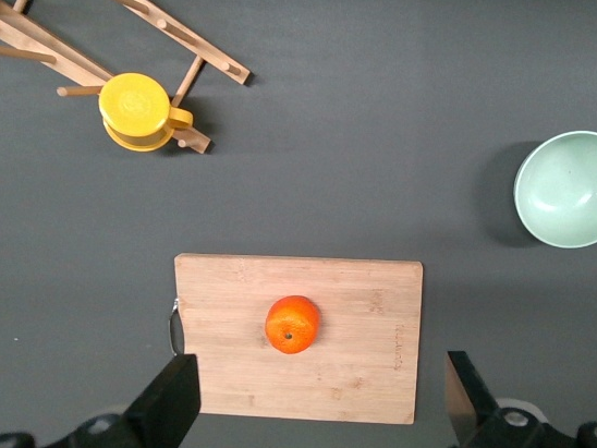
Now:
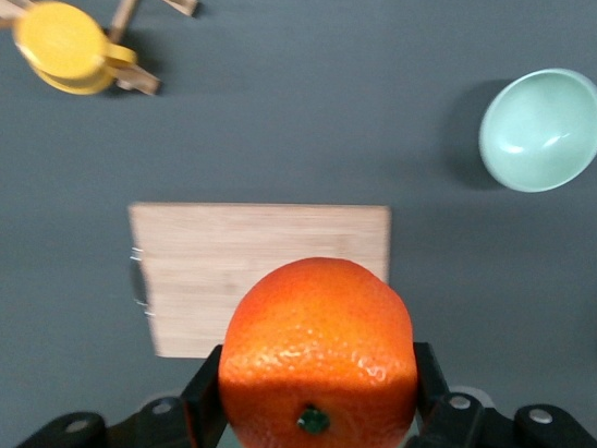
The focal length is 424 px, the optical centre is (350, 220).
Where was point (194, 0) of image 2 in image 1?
[247, 71]
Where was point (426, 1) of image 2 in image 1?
[458, 71]
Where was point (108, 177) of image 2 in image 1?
[156, 228]
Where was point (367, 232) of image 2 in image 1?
[400, 288]
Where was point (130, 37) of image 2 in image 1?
[188, 102]
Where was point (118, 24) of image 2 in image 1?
[180, 91]
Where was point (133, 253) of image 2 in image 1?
[173, 303]
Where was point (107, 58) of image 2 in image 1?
[169, 120]
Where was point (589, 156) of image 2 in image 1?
out of view
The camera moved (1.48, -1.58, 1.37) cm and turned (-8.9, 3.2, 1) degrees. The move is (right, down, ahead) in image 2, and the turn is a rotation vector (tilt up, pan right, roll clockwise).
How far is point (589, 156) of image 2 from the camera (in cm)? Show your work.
Same point in image 1: out of view, so can't triangulate
Depth ~ 47.7 cm
